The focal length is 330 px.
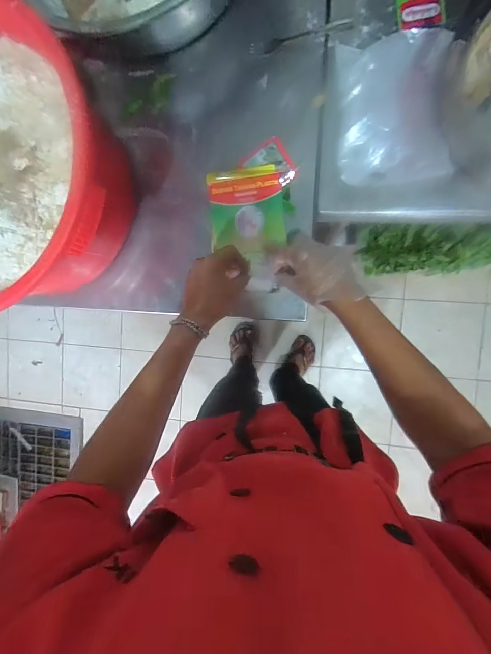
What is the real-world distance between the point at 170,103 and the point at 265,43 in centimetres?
18.8

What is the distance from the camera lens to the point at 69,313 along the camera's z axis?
1545mm

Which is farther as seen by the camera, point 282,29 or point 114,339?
point 114,339

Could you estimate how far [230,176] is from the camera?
0.56 metres

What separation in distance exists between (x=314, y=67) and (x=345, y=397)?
1087mm

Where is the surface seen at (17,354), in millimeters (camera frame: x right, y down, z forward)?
(-1131, 135, 1643)

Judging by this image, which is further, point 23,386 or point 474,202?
point 23,386

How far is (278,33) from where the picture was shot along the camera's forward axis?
54.4 centimetres

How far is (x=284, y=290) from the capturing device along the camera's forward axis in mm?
567

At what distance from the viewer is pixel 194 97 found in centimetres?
59.1

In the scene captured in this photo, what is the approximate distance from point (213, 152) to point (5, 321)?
1.55 m

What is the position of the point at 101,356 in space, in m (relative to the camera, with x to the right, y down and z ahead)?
(-0.677, 0.140, 1.556)

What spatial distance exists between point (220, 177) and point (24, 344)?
1530mm

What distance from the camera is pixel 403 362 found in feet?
1.35

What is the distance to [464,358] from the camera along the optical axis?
129.5 cm

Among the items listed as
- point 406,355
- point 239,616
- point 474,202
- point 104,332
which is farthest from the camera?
point 104,332

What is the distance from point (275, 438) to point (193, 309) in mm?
221

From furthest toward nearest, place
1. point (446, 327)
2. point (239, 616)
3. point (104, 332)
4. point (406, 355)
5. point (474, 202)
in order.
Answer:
point (104, 332), point (446, 327), point (474, 202), point (406, 355), point (239, 616)

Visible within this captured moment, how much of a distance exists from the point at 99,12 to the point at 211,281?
1.737 ft

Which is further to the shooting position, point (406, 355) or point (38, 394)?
point (38, 394)

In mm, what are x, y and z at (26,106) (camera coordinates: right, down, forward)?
(-313, -315, 474)

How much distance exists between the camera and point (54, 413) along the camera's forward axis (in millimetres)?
1627

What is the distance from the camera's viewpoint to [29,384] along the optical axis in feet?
5.37
